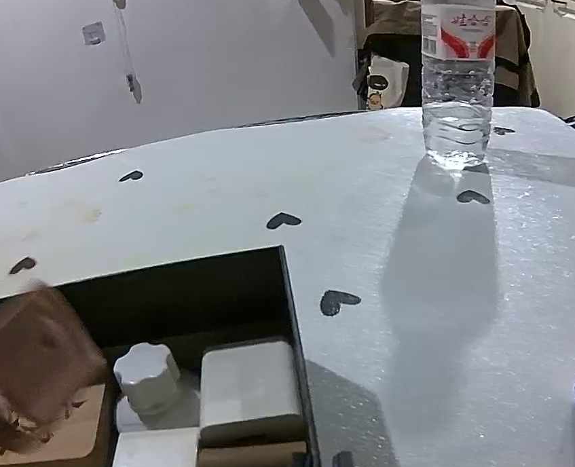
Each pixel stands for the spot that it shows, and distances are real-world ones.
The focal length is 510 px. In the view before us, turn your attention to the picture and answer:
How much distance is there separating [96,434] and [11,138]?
1.303 metres

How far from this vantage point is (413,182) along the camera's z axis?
0.429 metres

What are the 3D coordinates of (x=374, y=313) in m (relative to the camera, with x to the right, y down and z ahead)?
(0.049, 0.045, 0.283)

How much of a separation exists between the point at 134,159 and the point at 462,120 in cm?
36.3

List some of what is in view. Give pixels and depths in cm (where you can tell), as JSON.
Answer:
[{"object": "white tabletop", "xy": [192, 207], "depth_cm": 43.6}, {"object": "ribbed cap", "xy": [146, 373], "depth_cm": 21.0}, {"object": "small white block", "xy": [155, 458], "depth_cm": 18.5}, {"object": "black organizer box", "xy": [223, 292], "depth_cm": 23.7}, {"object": "wooden tray", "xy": [70, 451], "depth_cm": 19.4}, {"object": "clear water bottle", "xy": [457, 58]}]

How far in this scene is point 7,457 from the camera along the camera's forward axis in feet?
0.633

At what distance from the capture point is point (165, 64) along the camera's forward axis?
3.995 ft

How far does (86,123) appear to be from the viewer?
126.1 cm

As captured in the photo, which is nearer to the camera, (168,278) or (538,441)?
(538,441)

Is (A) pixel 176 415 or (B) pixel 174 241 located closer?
(A) pixel 176 415

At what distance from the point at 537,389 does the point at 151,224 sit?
32.2cm

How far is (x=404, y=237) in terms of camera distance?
0.351m

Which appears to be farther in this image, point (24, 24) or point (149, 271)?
point (24, 24)

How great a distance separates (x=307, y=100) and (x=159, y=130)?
0.387 m

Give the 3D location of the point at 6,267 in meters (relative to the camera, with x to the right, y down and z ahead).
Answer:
(-0.250, 0.019, 0.401)

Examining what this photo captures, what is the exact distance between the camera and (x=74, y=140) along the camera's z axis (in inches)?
50.16

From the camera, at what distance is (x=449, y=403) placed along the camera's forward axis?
0.716 ft

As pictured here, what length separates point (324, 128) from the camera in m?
0.572
